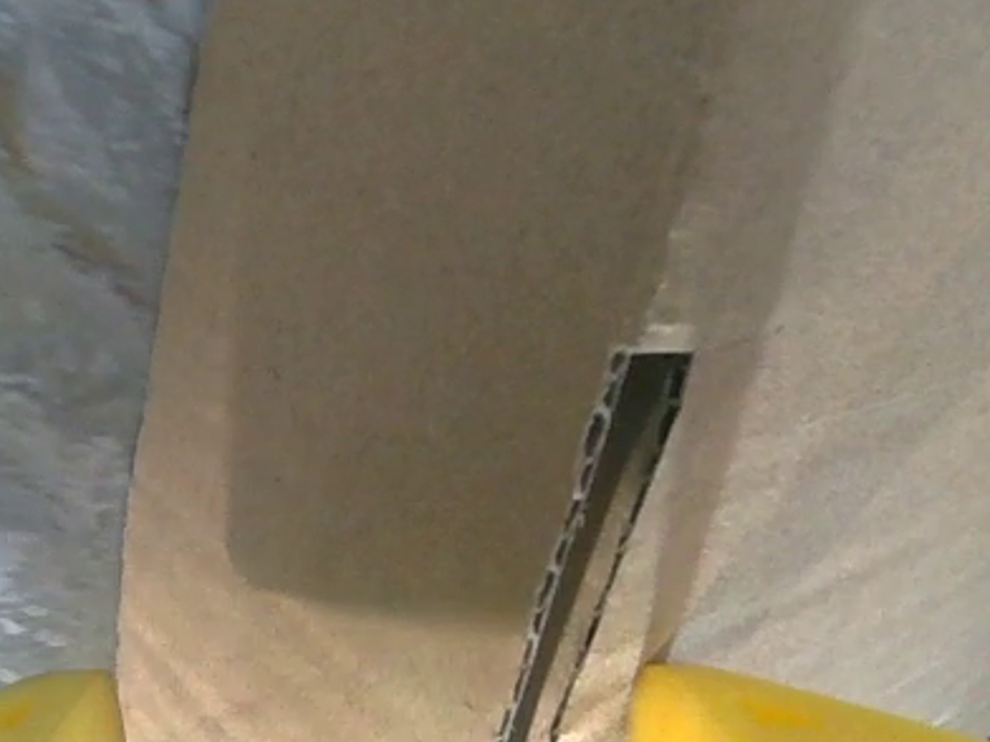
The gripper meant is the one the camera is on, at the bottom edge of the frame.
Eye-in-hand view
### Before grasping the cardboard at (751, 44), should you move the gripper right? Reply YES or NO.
YES

